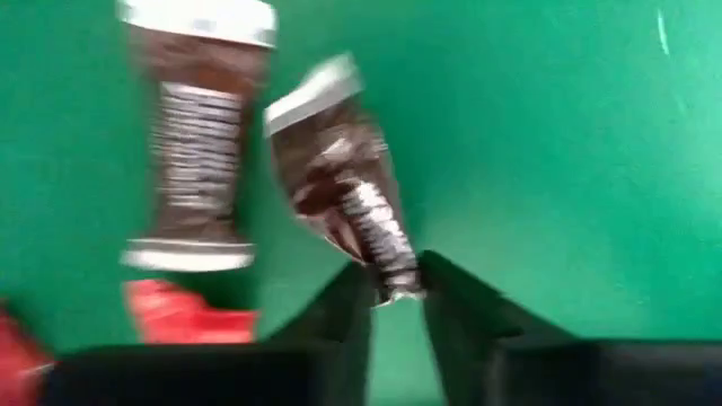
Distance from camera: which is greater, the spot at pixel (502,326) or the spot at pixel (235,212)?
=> spot at pixel (235,212)
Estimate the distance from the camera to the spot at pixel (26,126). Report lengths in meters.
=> 0.10
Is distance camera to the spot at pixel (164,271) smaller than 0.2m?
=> yes
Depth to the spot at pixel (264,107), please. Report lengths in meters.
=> 0.10
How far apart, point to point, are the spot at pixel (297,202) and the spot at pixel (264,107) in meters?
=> 0.03
